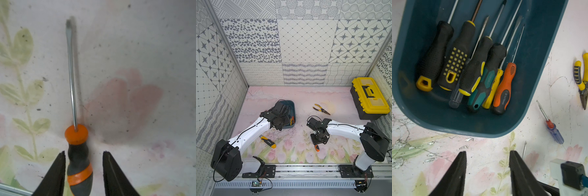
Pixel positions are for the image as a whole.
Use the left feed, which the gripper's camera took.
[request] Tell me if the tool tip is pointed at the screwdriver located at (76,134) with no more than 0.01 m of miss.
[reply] No.
